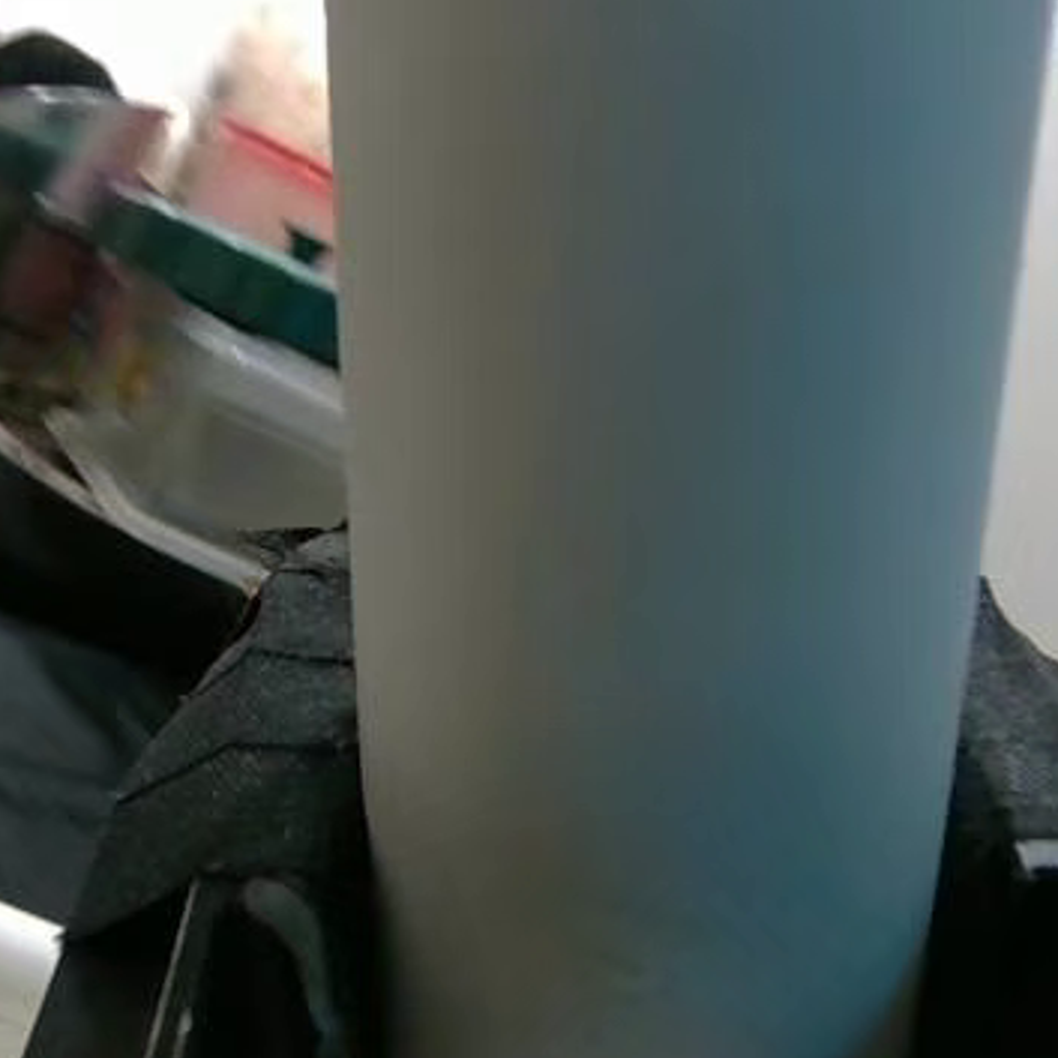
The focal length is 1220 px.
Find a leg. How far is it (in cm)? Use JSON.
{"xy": [681, 313], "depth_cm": 5.3}
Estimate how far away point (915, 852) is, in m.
0.060
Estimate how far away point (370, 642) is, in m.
0.061
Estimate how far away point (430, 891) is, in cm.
6.1
